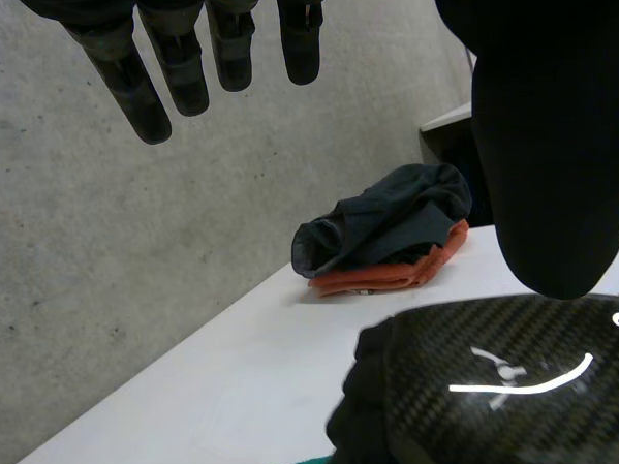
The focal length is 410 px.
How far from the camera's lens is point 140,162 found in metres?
0.69

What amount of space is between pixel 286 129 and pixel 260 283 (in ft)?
1.28

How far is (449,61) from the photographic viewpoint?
2138 mm

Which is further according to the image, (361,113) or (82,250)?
(361,113)

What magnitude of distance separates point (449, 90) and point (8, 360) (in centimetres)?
210.2

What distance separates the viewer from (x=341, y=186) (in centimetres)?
115.9

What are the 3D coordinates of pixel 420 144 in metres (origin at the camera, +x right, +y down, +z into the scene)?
(0.453, -0.361, 1.660)

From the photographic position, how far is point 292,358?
0.49m

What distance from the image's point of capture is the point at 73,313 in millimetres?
575

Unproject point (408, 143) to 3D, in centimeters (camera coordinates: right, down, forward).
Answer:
(38.6, -34.6, 157.7)

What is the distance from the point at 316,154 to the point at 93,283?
656 mm

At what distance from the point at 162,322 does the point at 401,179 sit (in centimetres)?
45.0

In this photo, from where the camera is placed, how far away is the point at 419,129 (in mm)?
1672

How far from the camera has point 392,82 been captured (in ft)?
5.02

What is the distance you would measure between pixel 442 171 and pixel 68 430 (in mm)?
615

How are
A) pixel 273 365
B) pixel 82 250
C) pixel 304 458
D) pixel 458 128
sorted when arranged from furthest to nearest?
pixel 458 128 → pixel 82 250 → pixel 273 365 → pixel 304 458

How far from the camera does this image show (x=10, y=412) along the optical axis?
1.651ft

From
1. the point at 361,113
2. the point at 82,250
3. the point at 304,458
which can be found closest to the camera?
the point at 304,458

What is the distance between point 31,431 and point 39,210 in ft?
0.95

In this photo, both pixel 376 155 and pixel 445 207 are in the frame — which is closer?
pixel 445 207

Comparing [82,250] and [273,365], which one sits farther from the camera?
[82,250]

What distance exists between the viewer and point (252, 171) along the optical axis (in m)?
0.89

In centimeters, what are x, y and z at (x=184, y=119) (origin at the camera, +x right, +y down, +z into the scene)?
(-23.6, -21.3, 76.8)
